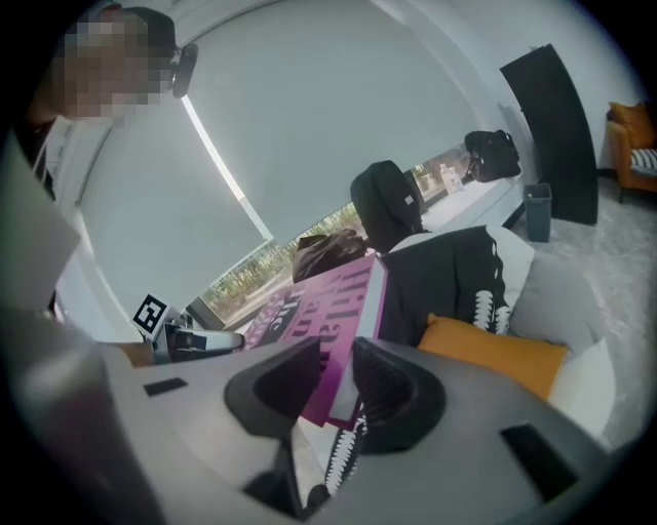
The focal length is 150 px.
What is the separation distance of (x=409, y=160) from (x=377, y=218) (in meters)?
0.477

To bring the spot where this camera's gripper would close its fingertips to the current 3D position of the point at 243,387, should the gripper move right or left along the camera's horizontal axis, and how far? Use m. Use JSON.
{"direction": "left", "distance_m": 0.029}

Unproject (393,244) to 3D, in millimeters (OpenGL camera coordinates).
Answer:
(267, 73, -654)

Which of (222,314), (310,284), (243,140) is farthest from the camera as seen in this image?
(222,314)

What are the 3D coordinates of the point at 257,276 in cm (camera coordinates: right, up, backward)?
(-46.0, -9.3, -87.9)

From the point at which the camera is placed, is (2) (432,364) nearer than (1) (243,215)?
Yes

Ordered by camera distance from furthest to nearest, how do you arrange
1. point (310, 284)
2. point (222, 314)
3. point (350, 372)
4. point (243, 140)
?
point (222, 314) > point (243, 140) > point (310, 284) > point (350, 372)

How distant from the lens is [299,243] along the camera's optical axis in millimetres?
882

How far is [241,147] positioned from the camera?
66.2 centimetres

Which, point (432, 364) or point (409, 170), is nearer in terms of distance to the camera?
point (432, 364)

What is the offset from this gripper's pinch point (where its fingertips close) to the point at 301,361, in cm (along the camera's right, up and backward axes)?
(-1.3, -0.9, 2.2)

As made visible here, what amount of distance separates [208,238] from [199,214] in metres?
0.149

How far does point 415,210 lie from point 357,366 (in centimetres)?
73.9

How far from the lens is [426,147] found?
2.392 feet

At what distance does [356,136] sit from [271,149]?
459mm

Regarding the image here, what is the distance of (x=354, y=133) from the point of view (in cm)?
68.9

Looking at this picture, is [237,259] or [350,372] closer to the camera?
[350,372]

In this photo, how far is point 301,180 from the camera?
72.9 centimetres

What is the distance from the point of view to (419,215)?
672 mm

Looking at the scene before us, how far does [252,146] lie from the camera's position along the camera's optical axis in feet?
2.197

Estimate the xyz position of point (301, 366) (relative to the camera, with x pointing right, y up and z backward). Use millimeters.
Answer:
(-20, -65, -84)

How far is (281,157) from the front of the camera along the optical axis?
694mm

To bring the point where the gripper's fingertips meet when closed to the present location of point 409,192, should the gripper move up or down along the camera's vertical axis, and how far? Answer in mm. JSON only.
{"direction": "up", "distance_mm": 379}

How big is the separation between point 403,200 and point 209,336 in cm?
77.2

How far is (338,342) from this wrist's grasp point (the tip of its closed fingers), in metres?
0.016

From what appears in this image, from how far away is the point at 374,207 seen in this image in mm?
624

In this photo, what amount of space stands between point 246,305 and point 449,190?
59.68 inches
